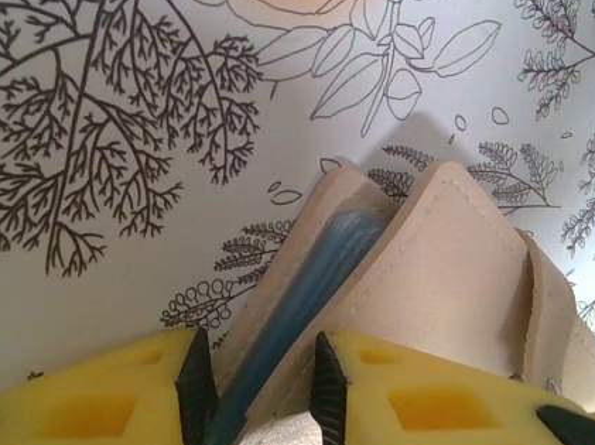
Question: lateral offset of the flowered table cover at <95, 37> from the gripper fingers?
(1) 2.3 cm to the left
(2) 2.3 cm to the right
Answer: 1

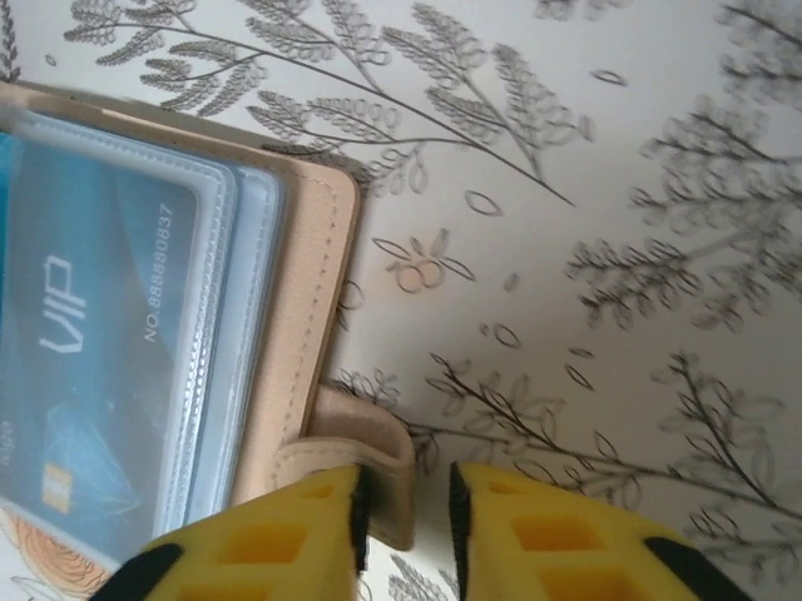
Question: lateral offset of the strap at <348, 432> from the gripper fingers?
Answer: 1.2 cm to the left

